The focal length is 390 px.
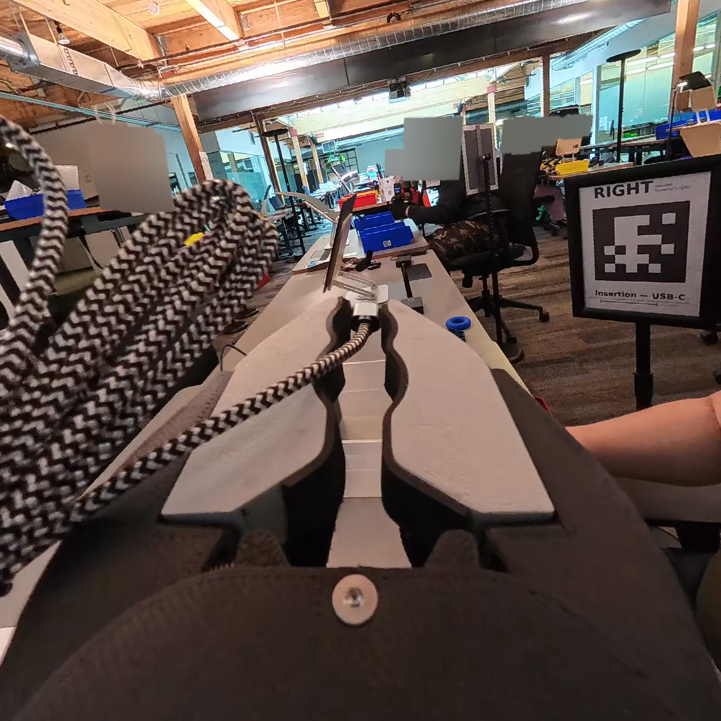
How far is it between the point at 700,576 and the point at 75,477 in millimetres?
629

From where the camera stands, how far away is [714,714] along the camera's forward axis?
4.6 centimetres

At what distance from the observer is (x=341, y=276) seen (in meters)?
1.49

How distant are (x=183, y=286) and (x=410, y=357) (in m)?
0.06

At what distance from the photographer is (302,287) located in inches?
69.63

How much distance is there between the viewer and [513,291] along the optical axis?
3.08 metres

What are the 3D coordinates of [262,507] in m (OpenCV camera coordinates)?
(-0.016, 0.024, 0.068)

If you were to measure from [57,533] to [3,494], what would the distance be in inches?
0.41

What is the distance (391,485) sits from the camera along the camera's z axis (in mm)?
74

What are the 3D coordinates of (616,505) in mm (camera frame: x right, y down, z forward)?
(43, 24, 66)

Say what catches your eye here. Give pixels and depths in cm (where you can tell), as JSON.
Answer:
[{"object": "long table", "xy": [435, 293], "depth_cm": 134.3}, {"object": "tablet stand", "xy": [338, 257], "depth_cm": 126.3}, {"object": "pole", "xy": [643, 364], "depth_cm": 82.9}, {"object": "black-and-white braided cable", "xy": [71, 348]}]

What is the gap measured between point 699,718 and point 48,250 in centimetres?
11.6

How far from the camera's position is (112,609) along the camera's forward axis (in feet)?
0.18

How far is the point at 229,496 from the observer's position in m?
0.07

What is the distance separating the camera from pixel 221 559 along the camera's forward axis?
63 millimetres
